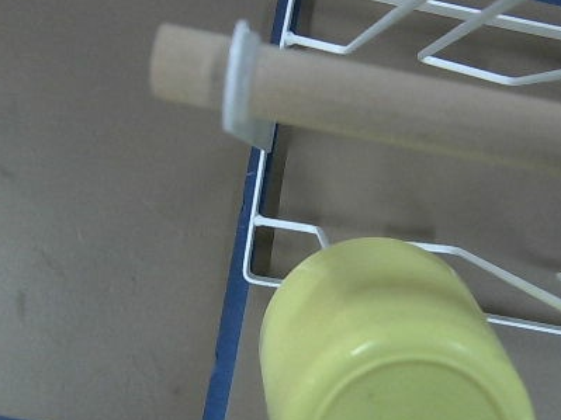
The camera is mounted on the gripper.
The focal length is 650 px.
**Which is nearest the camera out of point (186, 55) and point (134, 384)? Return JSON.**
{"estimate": "point (186, 55)"}

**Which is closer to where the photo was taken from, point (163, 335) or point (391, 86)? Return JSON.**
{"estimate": "point (391, 86)"}

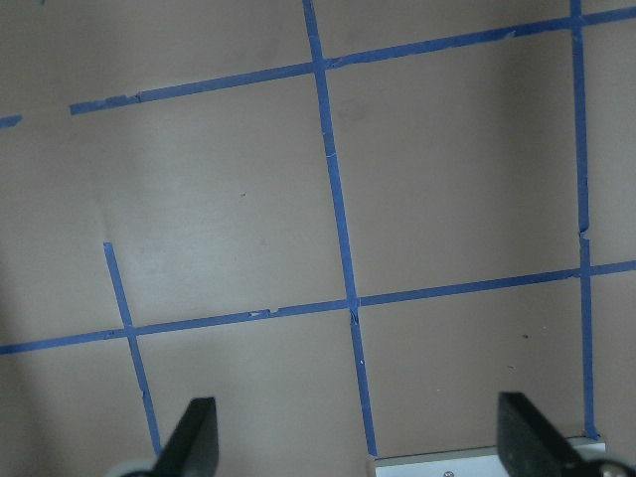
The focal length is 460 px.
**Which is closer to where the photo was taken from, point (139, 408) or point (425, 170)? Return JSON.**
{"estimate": "point (425, 170)"}

